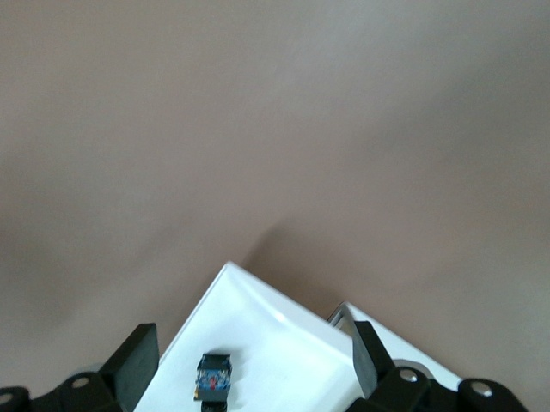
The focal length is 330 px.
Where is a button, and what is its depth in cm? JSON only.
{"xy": [214, 378], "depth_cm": 35.8}
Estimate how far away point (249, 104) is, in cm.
40.5
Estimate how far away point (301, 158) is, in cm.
42.0
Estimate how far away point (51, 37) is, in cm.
38.2
